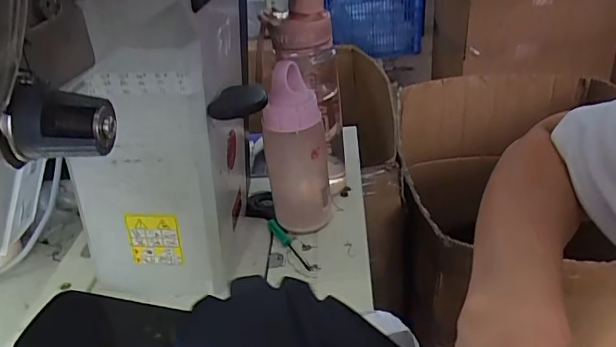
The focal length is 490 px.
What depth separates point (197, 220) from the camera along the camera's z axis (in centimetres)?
45.5

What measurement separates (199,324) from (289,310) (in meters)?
0.048

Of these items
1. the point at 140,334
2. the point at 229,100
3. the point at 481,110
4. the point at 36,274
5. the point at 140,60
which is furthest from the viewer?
the point at 481,110

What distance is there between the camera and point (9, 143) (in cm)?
14.3

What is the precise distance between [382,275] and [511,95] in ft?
2.456

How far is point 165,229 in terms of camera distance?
449mm

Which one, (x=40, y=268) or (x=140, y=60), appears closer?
(x=140, y=60)

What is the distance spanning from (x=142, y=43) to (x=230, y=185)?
1.109 feet

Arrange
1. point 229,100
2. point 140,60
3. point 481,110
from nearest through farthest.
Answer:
point 140,60 < point 229,100 < point 481,110

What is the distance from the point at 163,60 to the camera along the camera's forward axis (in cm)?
36.0

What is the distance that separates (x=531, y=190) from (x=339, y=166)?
371mm

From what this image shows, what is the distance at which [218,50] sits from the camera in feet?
1.391

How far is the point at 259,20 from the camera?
21.38 inches

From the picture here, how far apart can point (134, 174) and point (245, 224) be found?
190mm

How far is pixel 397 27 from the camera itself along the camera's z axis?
8.759 feet

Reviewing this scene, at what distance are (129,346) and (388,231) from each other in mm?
531

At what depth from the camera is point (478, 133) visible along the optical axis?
1357mm

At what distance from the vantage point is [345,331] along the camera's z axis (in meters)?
0.248

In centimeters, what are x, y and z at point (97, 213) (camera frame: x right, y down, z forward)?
(-19.1, 3.7, 44.0)

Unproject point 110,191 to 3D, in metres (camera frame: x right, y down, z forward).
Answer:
(-0.172, 0.016, 0.424)

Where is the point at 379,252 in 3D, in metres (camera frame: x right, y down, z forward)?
(0.129, 0.142, 0.875)

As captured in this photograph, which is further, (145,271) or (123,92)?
(145,271)
